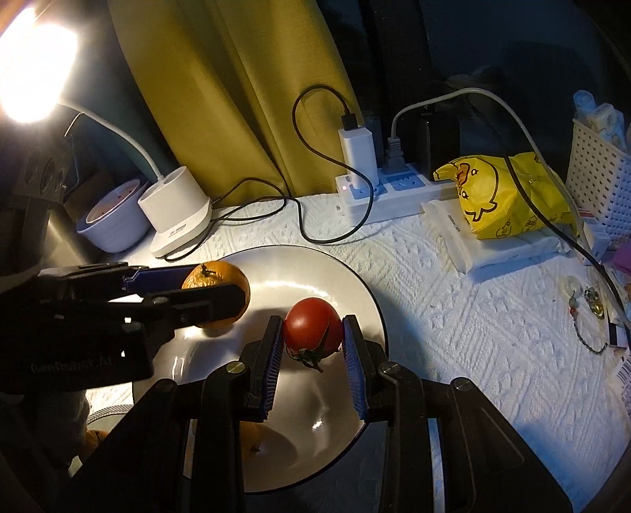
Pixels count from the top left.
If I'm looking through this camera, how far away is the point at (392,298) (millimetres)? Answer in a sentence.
Its depth is about 167 millimeters.
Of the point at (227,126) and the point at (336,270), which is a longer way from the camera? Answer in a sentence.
The point at (227,126) is deeper.
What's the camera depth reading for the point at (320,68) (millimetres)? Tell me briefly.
179 millimeters or so.
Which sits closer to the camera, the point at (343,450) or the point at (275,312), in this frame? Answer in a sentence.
The point at (343,450) is closest.
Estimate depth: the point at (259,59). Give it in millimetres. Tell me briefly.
183 millimeters or so.
